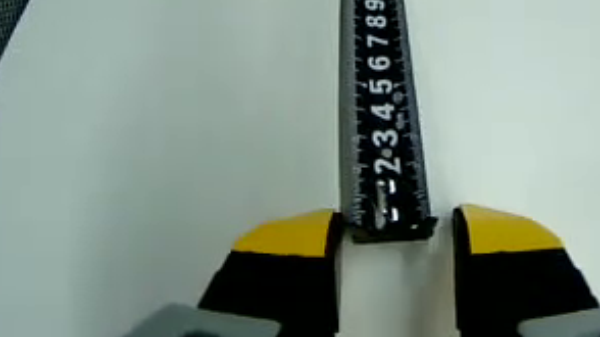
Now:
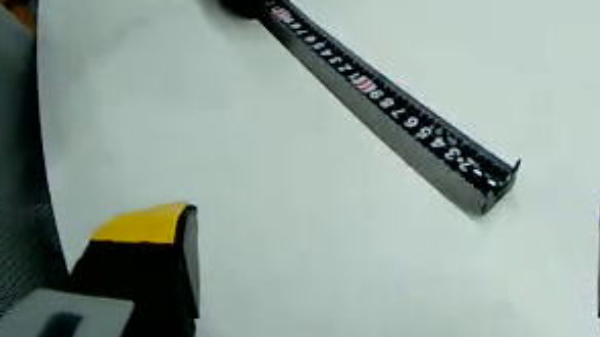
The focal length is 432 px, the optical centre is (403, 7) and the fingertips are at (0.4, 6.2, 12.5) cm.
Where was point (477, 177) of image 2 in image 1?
[385, 193]
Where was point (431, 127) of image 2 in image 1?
[393, 85]
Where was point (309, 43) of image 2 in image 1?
out of view
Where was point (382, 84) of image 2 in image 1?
out of view
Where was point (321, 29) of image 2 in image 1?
out of view
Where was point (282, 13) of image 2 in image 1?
out of view
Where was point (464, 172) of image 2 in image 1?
[375, 172]
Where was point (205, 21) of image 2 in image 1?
out of view
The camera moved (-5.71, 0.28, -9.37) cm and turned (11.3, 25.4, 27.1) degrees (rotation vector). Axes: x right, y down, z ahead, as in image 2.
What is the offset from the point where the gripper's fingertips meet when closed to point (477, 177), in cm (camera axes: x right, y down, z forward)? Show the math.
In image 1: (385, 193)
Lens distortion: significant, but it mostly cancels in the depth
With the camera's turn undone = (385, 193) rotated by (-11.3, -25.4, -27.1) degrees = (303, 358)
Parallax in y = 358 − 177 = 181 px
Pixels from centre = 358 − 7 = 351 px
Depth = (focal length × move down − pixels from centre × move ahead) / parallax = (432 × 0.28 − 351 × (-9.37)) / 181 = (120.96 − (-3288.87)) / 181 = 3409.83 / 181 = 18.8 cm
Right of the camera ≈ 3.5 cm
Down from the camera ≈ 7.9 cm
Offset = (right, down, depth) − fingertips = (3.5, 7.9, 18.8) − (0.4, 6.2, 12.5) = (3.1, 1.7, 6.3) cm
Is that point where the fingertips would close? no
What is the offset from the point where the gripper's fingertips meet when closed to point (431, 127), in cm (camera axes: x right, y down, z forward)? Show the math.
In image 1: (393, 85)
Lens distortion: small
With the camera's turn undone = (393, 85) rotated by (-11.3, -25.4, -27.1) degrees = (254, 233)
Parallax in x = 254 − 431 = -177 px
Pixels from centre = 254 − 403 = -149 px
Depth = (focal length × move right − pixels from centre × move ahead) / parallax = (432 × (-5.71) − (-149) × (-9.37)) / (-177) = (-2466.72 − 1396.13) / (-177) = -3862.85 / (-177) = 21.8 cm
Right of the camera ≈ 1.5 cm
Down from the camera ≈ 6.3 cm
Offset = (right, down, depth) − fingertips = (1.5, 6.3, 21.8) − (0.4, 6.2, 12.5) = (1.1, 0.1, 9.3) cm
Is that point where the fingertips would close? no
